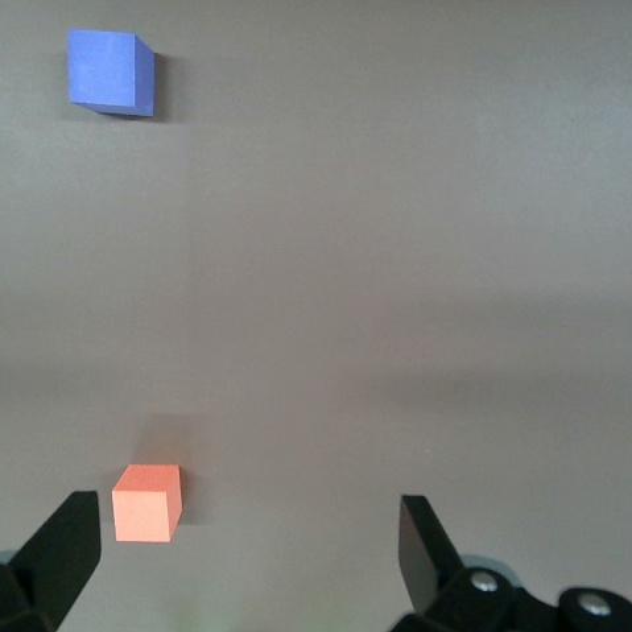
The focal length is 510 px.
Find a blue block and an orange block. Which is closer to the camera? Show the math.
Blue block: at (110, 65), depth ≈ 44.8 cm
Orange block: at (145, 494), depth ≈ 55.2 cm
Comparison: 44.8 < 55.2
Closer: blue block
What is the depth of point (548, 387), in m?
0.576
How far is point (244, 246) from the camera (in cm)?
54.3
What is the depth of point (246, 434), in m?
0.596
